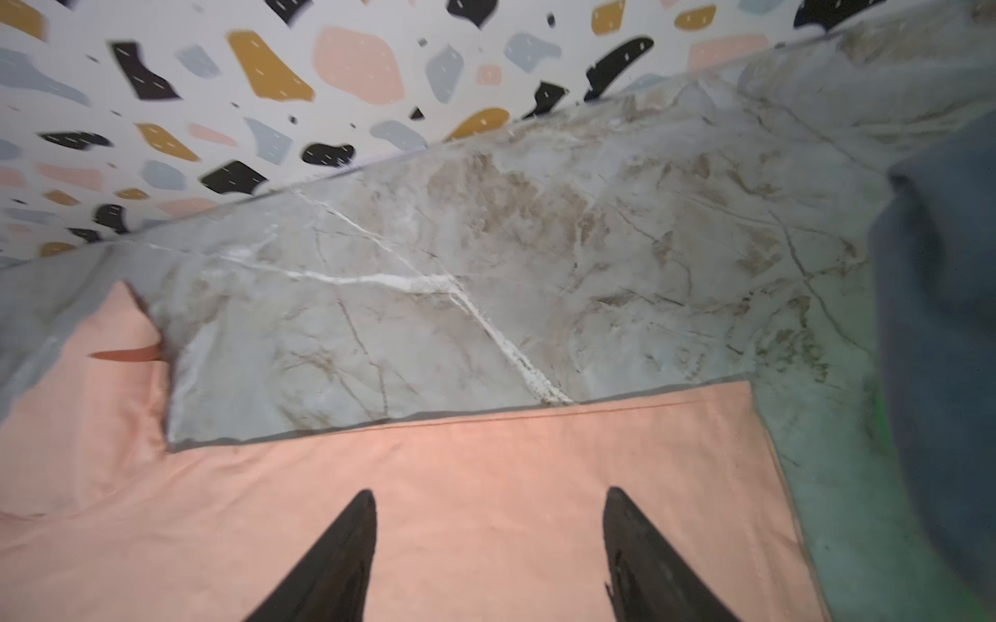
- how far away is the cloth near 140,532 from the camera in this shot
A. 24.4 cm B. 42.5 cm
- A.
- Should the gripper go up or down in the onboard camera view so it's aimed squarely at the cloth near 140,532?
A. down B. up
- A.
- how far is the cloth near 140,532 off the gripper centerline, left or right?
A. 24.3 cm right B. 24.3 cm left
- B.
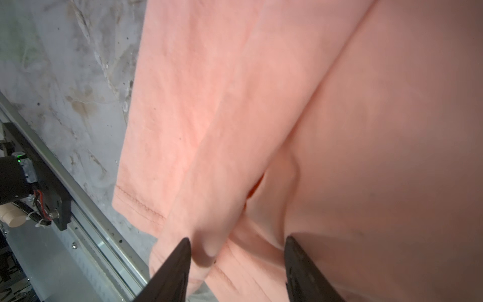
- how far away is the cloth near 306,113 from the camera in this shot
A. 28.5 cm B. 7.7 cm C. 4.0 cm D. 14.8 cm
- B.
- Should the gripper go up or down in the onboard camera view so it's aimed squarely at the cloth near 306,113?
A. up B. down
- A.
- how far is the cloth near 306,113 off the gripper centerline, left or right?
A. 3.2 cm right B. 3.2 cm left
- A.
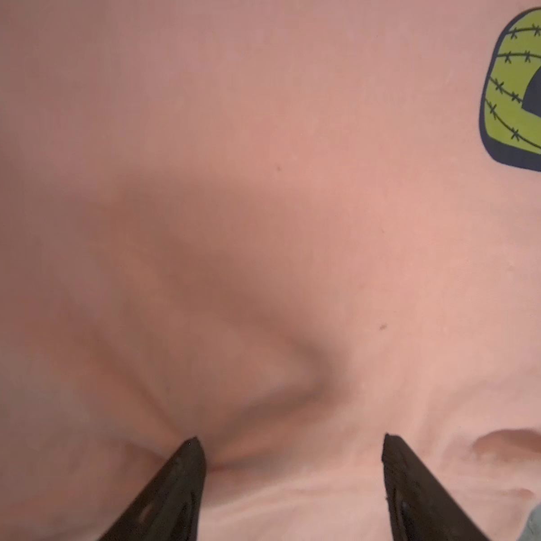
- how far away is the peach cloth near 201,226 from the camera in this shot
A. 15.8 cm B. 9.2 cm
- B.
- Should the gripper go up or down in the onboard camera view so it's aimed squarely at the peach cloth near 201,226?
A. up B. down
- A.
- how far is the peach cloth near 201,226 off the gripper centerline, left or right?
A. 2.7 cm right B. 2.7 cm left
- B.
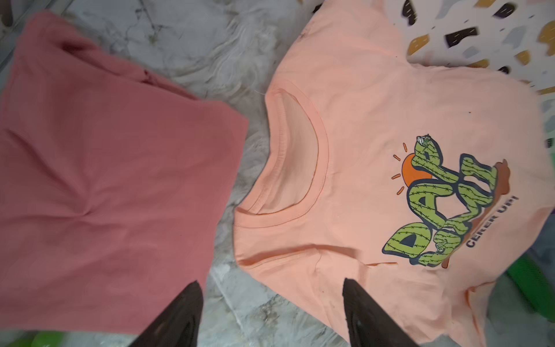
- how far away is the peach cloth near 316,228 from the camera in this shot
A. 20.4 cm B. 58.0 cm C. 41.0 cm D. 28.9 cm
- D.
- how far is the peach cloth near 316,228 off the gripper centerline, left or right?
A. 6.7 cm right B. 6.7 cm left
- A.
